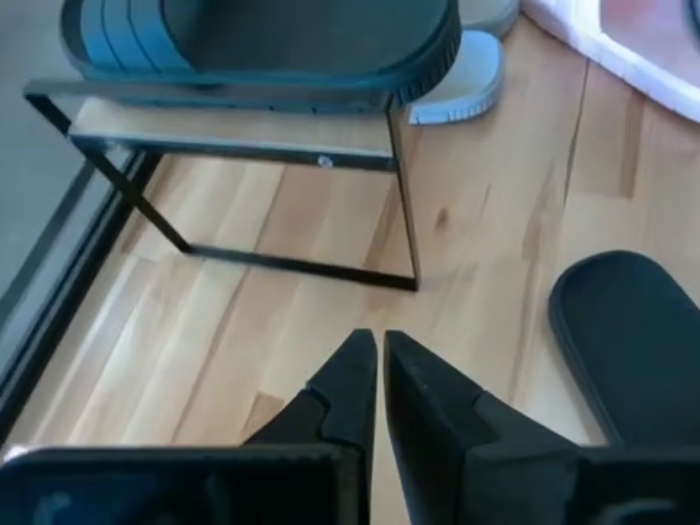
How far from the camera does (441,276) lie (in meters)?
0.347

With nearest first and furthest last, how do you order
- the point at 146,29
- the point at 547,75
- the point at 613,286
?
the point at 146,29 → the point at 613,286 → the point at 547,75

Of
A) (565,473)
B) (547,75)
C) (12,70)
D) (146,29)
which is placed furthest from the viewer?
(12,70)

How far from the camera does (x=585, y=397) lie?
288mm

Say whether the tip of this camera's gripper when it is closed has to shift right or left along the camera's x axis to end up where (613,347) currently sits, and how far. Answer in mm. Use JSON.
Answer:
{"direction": "right", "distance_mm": 148}

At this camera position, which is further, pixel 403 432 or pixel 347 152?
pixel 347 152

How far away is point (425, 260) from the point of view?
0.355 meters

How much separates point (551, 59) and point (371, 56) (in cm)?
27.8

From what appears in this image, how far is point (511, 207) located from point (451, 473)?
325 millimetres

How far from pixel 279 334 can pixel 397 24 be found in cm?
22.4

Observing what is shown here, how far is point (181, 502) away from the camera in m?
0.035

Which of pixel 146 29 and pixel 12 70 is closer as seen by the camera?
pixel 146 29

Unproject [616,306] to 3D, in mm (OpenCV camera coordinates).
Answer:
(161, 27, 290)

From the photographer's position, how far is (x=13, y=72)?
210.0 centimetres

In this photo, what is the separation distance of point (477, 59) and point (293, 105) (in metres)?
0.238

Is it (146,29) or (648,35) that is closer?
(146,29)

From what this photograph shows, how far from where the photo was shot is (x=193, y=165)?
442 mm

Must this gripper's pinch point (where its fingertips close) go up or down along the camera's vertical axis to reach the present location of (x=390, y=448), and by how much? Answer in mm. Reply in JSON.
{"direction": "down", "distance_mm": 100}

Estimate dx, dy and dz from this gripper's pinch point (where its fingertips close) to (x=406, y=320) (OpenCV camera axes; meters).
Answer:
(0.033, 0.021, 0.228)

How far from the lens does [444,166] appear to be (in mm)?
387

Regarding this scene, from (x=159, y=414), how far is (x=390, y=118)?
27.3 centimetres

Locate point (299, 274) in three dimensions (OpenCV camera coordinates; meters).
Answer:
(-0.040, 0.010, 0.370)

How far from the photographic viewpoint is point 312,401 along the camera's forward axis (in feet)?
0.229

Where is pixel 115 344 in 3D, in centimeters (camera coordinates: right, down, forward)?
(-18.9, 6.6, 37.3)

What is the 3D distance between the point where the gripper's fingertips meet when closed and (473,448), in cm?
5.3

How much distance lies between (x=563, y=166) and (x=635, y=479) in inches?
14.59

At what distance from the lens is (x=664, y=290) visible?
28.7 cm
